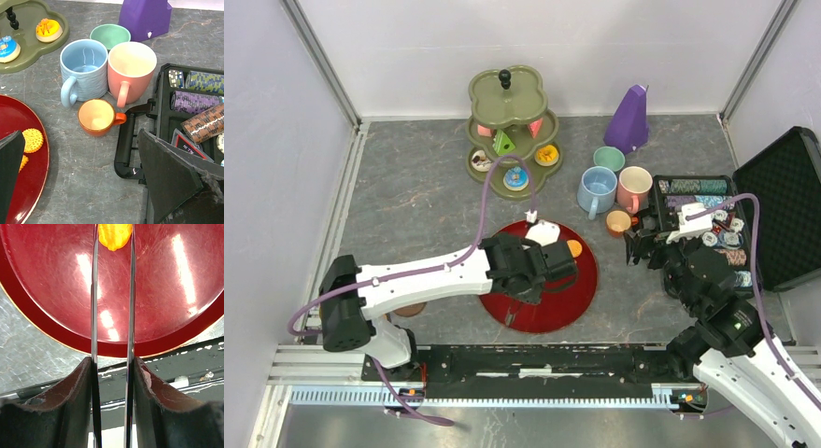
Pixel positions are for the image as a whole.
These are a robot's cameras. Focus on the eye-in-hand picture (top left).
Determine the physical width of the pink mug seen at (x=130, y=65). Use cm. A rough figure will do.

8 centimeters

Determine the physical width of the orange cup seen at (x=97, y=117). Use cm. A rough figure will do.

6 centimeters

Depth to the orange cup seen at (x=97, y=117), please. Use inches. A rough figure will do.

14 inches

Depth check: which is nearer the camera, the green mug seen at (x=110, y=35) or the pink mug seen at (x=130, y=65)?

The pink mug

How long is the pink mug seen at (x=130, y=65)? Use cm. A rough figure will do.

11 centimeters

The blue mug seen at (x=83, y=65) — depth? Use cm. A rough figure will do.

44 centimeters

